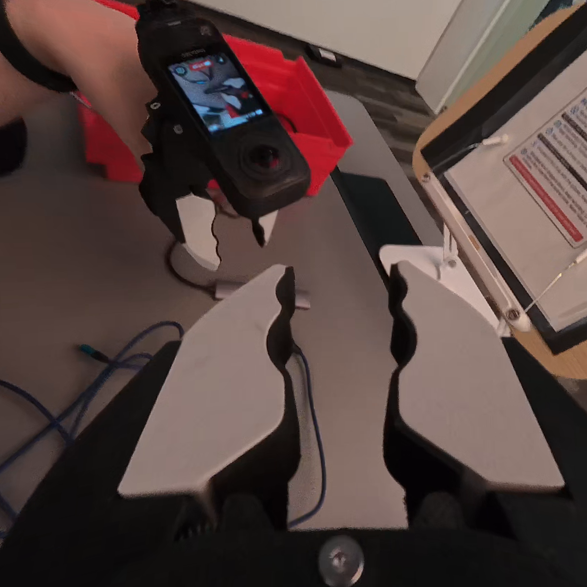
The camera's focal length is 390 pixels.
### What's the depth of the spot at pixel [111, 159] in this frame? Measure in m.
~0.441 metres.

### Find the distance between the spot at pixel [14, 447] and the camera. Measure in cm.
~29.4 centimetres.

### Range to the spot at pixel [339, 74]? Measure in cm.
~287.4 centimetres.

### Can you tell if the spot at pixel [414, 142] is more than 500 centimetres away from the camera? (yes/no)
No.

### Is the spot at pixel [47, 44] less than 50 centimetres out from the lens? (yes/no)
Yes.

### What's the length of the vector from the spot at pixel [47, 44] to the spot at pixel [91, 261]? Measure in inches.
~7.2 inches.

